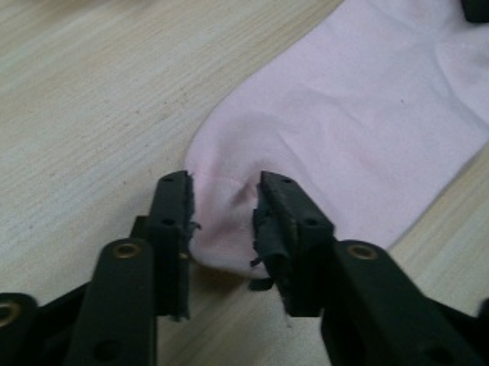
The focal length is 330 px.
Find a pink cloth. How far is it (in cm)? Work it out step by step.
Location: (365, 116)
Endpoints: (277, 58), (425, 206)
Size in pixels = √((425 - 277)² + (206 - 58)²) = 209 px
True size ≈ 8.0 cm
Depth = focal length · true size / size in pixels = 330 · 8.0 / 209 = 12.6 cm
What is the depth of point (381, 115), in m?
0.12
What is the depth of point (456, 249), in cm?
11.9
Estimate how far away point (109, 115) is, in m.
0.13
